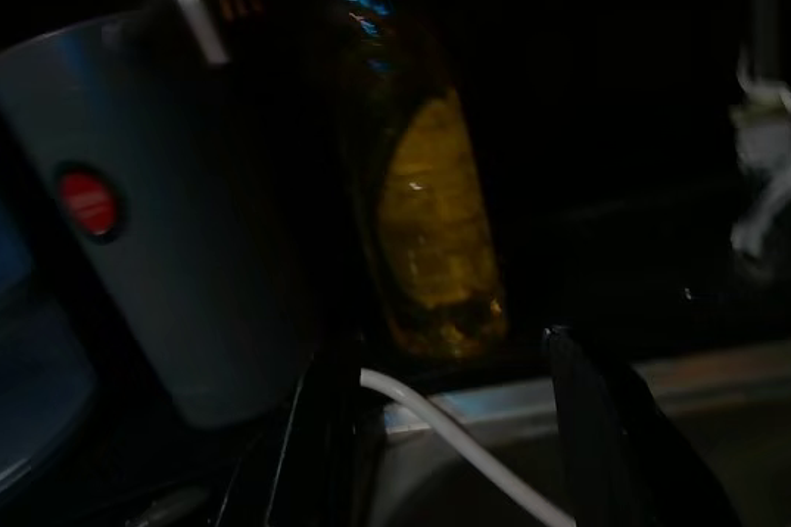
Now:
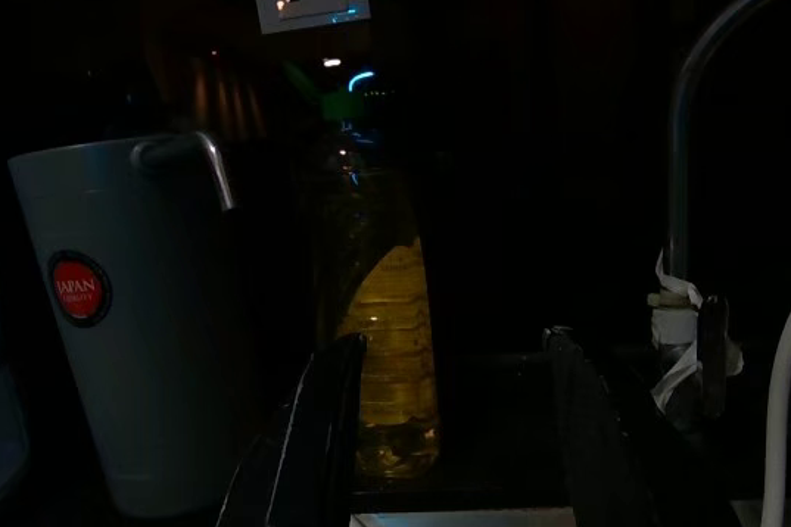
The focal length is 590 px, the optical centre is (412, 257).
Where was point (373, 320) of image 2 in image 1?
[416, 189]
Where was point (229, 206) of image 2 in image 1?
[217, 61]
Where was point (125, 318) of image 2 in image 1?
[146, 226]
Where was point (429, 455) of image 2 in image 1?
[496, 330]
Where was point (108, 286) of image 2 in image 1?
[120, 193]
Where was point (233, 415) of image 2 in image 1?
[283, 314]
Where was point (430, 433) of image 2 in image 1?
[495, 306]
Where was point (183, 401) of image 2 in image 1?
[227, 306]
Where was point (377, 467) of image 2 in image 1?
[444, 347]
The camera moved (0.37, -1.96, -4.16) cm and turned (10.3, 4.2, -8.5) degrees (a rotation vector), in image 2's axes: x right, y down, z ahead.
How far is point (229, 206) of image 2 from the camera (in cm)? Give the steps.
Match in image 1: (217, 61)
Lens distortion: small
Corrected for the turn = (217, 61) rotated by (-10.3, -4.2, 8.5) degrees = (201, 141)
Disparity in y = 141 − 206 = -65 px
Pixels from centre = 141 − 257 = -116 px
Depth = (focal length × move down − pixels from centre × move ahead) ÷ disparity = (590 × (-1.96) − (-116) × (-4.16)) ÷ (-65) = (-1156.4 − 482.56) ÷ (-65) = -1638.96 ÷ (-65) = 25.2 cm
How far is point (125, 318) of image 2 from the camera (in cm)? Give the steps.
Match in image 1: (146, 226)
Lens distortion: small
Corrected for the turn = (146, 226) rotated by (-10.3, -4.2, 8.5) degrees = (92, 289)
Disparity in x = 92 − 125 = -33 px
Pixels from centre = 92 − 412 = -320 px
Depth = (focal length × move right − pixels from centre × move ahead) ÷ disparity = (590 × 0.37 − (-320) × (-4.16)) ÷ (-33) = (218.3 − 1331.2) ÷ (-33) = -1112.9 ÷ (-33) = 33.7 cm
